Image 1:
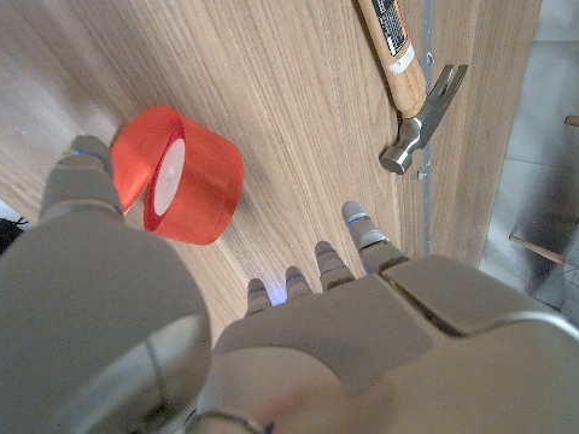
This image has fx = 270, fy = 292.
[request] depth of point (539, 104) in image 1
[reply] ~57.1 cm
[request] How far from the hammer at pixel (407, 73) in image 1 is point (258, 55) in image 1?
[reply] ~17.5 cm
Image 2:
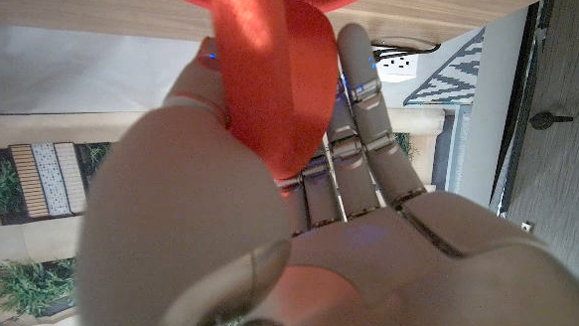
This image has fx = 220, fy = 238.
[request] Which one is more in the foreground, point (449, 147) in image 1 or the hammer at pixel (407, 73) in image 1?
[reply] The hammer at pixel (407, 73) in image 1
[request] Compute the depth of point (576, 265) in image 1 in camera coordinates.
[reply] ~72.5 cm
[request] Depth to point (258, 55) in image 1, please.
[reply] ~23.9 cm
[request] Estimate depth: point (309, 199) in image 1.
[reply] ~35.0 cm
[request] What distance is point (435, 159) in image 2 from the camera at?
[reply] ~55.9 cm
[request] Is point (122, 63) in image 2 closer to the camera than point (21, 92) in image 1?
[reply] No
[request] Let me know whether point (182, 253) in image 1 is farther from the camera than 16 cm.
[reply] Yes
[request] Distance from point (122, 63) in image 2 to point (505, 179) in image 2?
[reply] ~173.0 cm
